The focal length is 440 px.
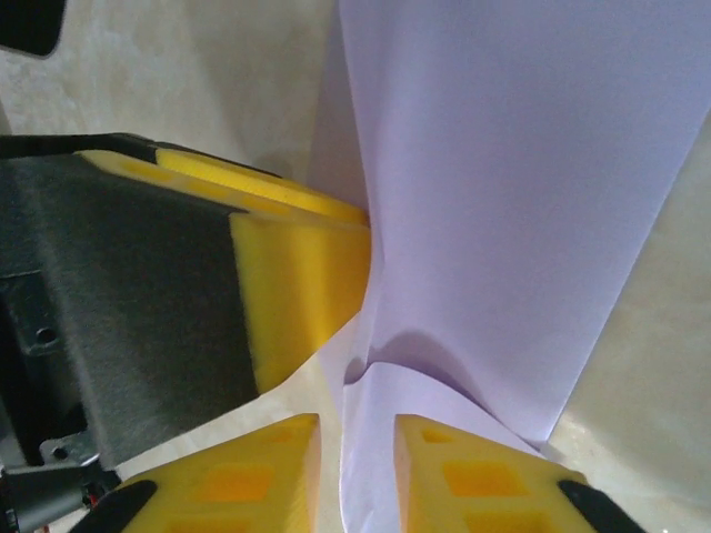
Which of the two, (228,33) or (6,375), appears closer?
(6,375)

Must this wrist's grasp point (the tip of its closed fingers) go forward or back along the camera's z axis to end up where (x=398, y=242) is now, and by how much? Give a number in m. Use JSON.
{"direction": "forward", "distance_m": 0.030}

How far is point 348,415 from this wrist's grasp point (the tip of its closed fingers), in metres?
0.059

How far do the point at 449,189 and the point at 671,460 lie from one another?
7.4cm

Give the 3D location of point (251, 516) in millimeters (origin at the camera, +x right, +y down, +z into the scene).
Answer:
(-14, 32, 57)

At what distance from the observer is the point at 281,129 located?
0.489ft

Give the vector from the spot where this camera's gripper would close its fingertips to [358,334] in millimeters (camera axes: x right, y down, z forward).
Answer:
(0, -15, 47)

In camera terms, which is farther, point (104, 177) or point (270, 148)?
point (270, 148)

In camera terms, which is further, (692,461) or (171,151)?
(171,151)

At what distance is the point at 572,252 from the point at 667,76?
35mm

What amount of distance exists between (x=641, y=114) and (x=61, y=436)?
0.133 metres

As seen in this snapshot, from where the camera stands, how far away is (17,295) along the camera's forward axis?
7.9cm

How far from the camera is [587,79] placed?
0.276ft

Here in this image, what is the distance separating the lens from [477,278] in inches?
4.25

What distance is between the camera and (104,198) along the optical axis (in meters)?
0.069

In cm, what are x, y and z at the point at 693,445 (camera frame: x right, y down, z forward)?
(6.4, 3.3, 8.2)

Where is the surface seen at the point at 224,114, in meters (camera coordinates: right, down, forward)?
(-0.051, -0.062, 0.171)

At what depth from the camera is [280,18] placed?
0.141 m

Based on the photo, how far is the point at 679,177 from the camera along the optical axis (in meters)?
0.077

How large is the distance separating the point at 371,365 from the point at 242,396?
6.1 cm

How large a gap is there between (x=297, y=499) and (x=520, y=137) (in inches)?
3.26

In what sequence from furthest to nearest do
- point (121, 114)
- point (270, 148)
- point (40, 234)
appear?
point (121, 114), point (270, 148), point (40, 234)

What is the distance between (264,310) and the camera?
79mm

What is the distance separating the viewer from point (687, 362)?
0.081m

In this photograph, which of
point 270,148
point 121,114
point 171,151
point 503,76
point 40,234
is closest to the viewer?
point 40,234

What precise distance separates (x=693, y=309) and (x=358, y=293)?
6.6 centimetres

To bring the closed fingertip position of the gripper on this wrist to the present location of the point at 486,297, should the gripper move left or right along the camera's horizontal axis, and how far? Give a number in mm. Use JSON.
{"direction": "right", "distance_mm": 31}
